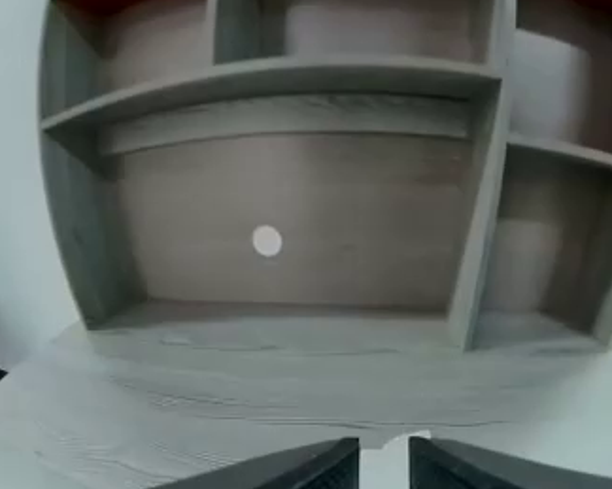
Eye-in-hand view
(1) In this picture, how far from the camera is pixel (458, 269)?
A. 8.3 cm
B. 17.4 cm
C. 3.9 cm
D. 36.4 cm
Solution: D.
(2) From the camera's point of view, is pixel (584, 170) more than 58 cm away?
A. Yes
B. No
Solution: B.
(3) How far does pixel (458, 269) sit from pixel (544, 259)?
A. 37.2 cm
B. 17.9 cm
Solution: B.
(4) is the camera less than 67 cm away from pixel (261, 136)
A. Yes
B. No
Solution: A.
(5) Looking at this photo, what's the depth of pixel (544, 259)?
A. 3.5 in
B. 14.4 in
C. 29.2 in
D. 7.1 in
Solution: B.
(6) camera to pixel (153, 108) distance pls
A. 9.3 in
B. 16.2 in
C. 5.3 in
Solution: B.
